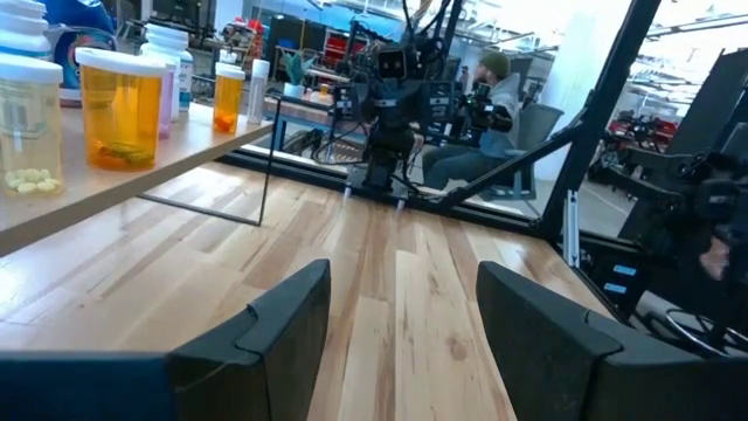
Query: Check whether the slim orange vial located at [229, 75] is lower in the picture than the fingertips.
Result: no
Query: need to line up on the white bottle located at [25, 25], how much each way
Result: left by 22.9 cm and up by 8.6 cm
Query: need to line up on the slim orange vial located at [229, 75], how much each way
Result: left by 15.1 cm and up by 5.7 cm
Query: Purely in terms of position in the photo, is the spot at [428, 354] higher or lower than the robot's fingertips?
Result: lower
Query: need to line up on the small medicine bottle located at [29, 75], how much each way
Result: left by 16.4 cm and up by 5.6 cm
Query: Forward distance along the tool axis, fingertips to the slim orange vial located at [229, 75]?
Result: 28.5 cm
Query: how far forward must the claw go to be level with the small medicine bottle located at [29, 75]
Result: 8.0 cm
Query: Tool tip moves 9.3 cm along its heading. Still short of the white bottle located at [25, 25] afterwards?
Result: yes
